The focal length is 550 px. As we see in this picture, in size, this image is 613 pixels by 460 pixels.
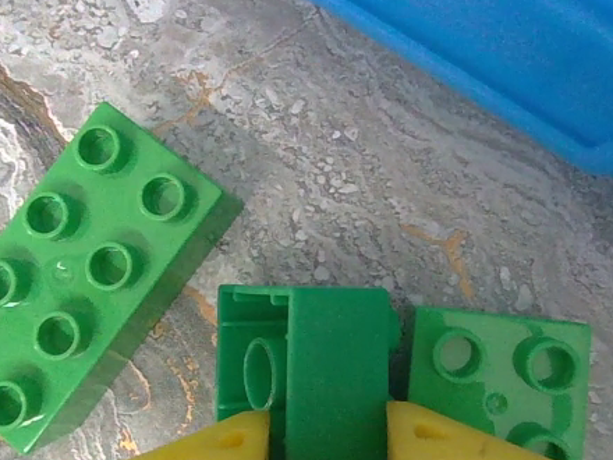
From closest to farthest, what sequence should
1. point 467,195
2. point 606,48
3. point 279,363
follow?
point 606,48, point 279,363, point 467,195

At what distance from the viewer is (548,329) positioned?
0.099m

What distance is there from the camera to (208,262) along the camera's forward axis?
123 mm

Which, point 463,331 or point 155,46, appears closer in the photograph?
point 463,331

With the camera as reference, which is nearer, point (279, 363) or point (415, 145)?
point (279, 363)

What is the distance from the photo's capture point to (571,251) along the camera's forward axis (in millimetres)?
115

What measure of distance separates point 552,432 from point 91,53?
0.128m

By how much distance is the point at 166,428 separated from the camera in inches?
4.74

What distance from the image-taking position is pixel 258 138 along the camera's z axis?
0.408ft

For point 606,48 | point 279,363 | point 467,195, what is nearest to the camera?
point 606,48

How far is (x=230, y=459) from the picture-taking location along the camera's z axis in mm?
73

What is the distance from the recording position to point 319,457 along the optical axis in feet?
0.273

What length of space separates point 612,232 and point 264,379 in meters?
0.080

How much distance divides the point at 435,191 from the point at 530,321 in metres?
0.035

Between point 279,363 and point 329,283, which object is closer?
point 279,363

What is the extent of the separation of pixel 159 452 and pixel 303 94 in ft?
0.266

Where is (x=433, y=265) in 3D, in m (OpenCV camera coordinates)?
(0.028, 0.008, 0.118)

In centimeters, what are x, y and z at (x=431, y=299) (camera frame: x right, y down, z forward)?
(2.7, 1.5, 11.7)

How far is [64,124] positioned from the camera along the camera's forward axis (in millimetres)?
130

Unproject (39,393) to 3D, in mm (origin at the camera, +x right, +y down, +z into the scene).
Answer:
(-51, 31, 104)

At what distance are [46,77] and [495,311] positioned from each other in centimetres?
11.7

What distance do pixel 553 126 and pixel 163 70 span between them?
0.284 feet

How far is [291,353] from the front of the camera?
0.084 m
